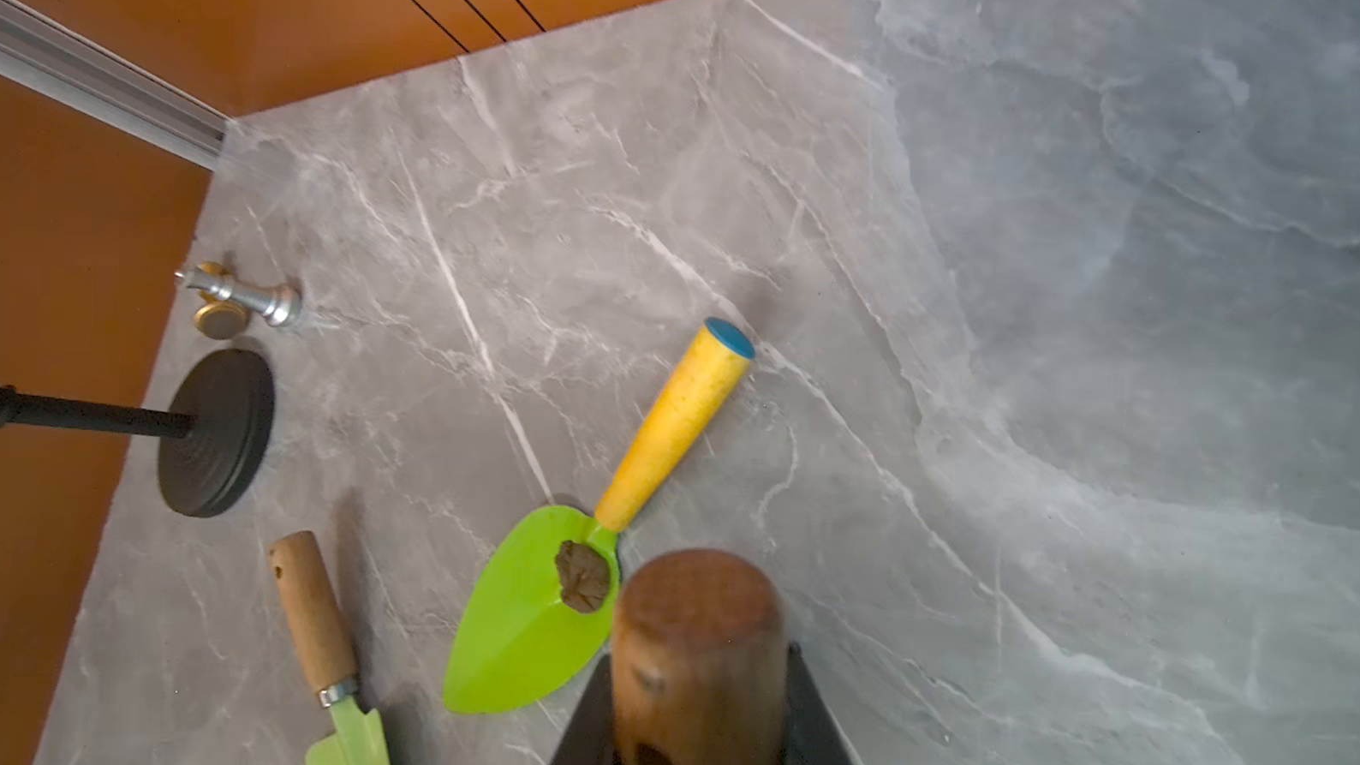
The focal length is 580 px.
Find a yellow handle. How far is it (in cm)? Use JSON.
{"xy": [718, 355], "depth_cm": 22.8}
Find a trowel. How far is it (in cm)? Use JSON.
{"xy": [348, 762], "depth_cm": 30.3}
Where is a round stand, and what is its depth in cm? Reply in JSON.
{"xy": [228, 395], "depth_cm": 40.8}
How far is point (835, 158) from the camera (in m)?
0.27
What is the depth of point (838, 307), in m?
0.25
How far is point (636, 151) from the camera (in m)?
0.32
